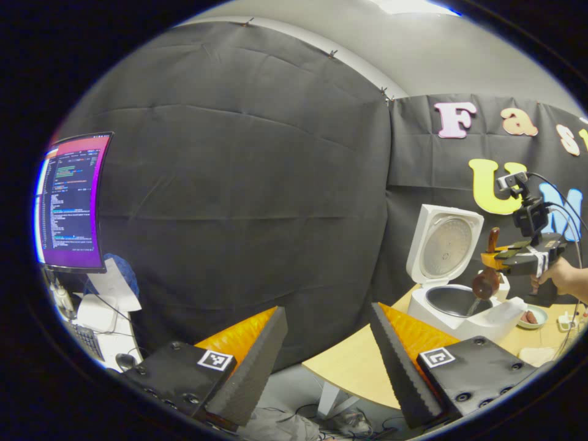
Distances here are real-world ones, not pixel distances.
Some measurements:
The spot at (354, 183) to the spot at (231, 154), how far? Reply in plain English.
Taking depth into account, the spot at (354, 183) and the spot at (231, 154) are 66.7cm apart.
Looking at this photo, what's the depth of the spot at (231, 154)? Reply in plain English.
In this image, the depth of the spot at (231, 154) is roughly 63.9cm.
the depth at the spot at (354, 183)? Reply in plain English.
The camera is separated from the spot at (354, 183) by 101.0cm.
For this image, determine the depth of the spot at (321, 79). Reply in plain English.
From the viewpoint of this photo, the spot at (321, 79) is 80.0cm away.
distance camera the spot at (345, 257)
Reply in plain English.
The camera is separated from the spot at (345, 257) by 103.2cm.
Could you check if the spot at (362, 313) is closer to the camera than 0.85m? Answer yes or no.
No.
